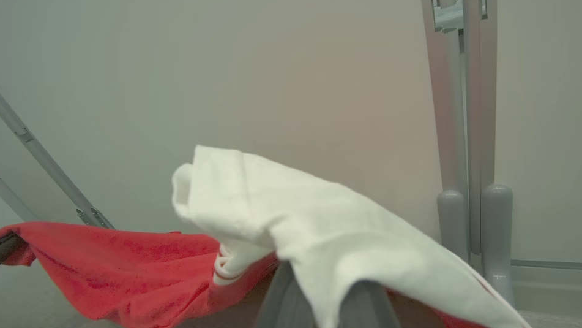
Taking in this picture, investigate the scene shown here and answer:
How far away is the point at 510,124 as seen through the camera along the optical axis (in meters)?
0.258

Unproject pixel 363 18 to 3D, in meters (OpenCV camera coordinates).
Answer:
(0.066, -0.132, 0.276)

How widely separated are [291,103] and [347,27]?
0.332 feet

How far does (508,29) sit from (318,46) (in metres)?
0.163

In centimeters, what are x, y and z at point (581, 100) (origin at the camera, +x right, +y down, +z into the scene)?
(23.9, -5.3, 22.7)

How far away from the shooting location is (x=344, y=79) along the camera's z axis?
1.012ft

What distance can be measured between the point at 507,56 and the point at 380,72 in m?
0.106

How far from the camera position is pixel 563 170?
0.844ft

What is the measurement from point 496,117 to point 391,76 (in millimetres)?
102

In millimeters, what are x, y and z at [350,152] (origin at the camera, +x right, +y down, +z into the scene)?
(69, -13, 349)

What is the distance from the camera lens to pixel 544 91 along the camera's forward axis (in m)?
0.234

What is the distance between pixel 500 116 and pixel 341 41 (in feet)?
0.531

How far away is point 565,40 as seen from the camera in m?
0.217

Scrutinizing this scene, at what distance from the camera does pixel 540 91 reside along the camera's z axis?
9.24 inches

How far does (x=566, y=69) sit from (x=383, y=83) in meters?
0.148

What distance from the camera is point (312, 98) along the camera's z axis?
0.333 m

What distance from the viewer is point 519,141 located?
260mm

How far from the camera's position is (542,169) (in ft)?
0.868
